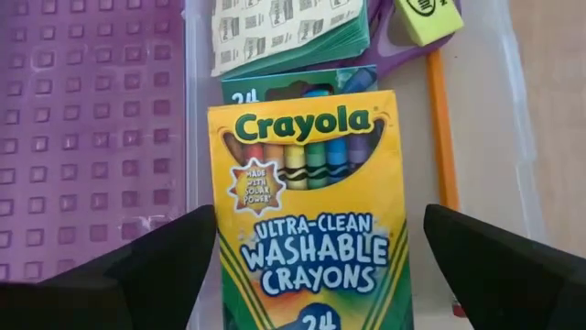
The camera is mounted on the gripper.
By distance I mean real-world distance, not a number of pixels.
The estimated distance from the spot at pixel (237, 175) to the spot at pixel (233, 310) is 48 millimeters.
Seen from the camera, the spot at pixel (237, 175) lies at a depth of 108 millimeters.
The distance of the spot at pixel (273, 115) from the spot at pixel (264, 213) is about 36 millimeters.
Relative to the camera, the spot at pixel (264, 213) sits at a depth of 106 millimeters.
Relative to the camera, the spot at pixel (233, 310) sits at a depth of 106 millimeters.
The camera is separated from the spot at pixel (215, 291) by 128 millimeters.
The range from the camera to the spot at pixel (273, 115) is 108 millimeters.
From the viewpoint of this photo, the spot at pixel (325, 118) is 107 millimeters away.
